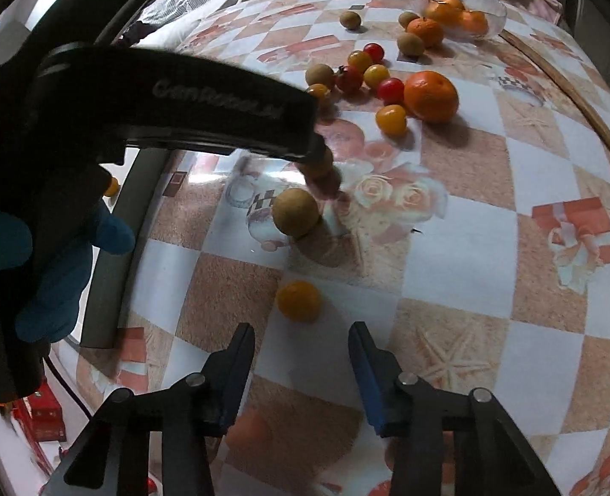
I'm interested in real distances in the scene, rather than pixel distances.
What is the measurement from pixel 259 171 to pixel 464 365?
0.582 feet

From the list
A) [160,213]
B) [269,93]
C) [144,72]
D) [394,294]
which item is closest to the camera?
[144,72]

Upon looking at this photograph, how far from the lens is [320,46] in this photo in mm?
223

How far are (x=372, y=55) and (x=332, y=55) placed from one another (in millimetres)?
49

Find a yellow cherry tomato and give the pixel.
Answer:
(298, 301)

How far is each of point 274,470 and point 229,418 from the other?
8.2cm

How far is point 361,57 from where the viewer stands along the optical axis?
0.576ft

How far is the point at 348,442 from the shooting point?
107mm

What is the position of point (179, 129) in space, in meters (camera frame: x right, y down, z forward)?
(-0.030, -0.029, 0.052)

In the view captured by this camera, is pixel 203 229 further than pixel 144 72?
Yes

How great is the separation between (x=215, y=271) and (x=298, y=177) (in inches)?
3.23

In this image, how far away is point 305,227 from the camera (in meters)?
0.14

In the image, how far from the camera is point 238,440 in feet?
0.39

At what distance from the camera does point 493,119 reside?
14.2 centimetres

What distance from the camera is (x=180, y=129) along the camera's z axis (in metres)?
0.05

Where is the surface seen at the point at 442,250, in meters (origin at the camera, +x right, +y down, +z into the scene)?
(0.074, 0.000, 0.127)

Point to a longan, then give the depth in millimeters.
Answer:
[295, 212], 136 millimeters

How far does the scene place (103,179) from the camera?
72mm

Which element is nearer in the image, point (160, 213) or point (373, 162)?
point (373, 162)
